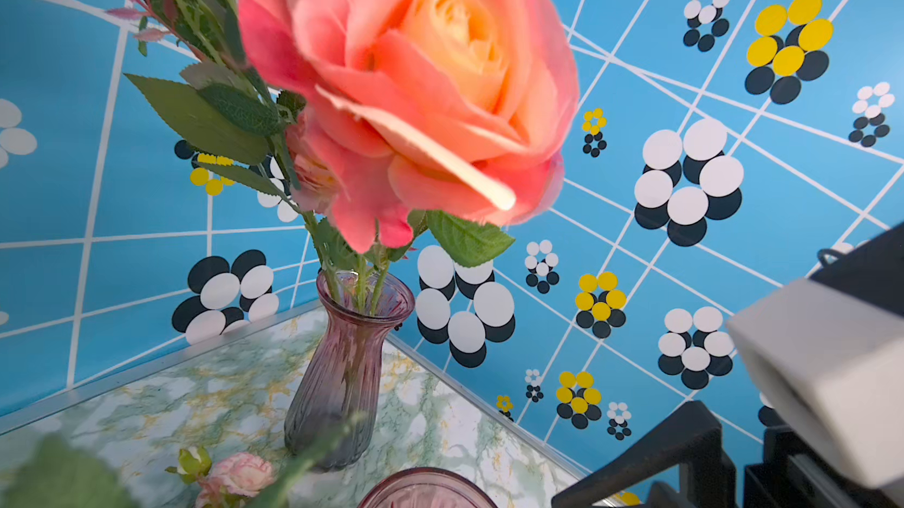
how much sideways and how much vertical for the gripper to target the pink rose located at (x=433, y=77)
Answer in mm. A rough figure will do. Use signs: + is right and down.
(-6, -92)

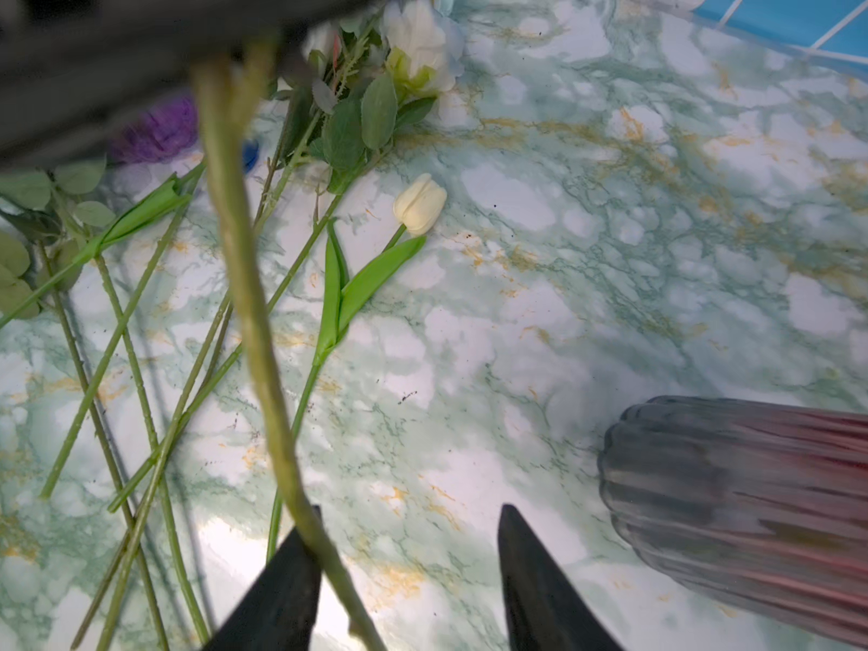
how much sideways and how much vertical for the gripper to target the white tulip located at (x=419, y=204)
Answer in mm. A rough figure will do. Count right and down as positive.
(12, -35)

